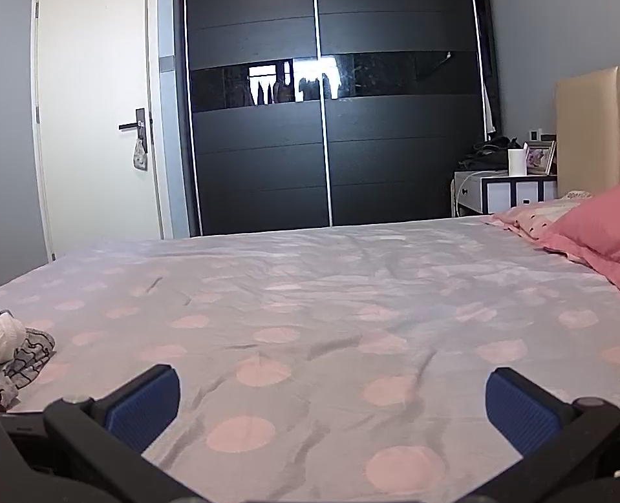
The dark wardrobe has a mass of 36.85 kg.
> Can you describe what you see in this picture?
I see a bedroom with a polka-dotted bed sheet in front of my gripper, a dark wardrobe and a white door at the back, and a nightstand and pink pillow on the right.
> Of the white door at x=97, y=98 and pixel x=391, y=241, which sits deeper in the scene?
the white door at x=97, y=98
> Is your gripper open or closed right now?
My gripper is open.
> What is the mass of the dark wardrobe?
The dark wardrobe has a mass of 36.85 kg.
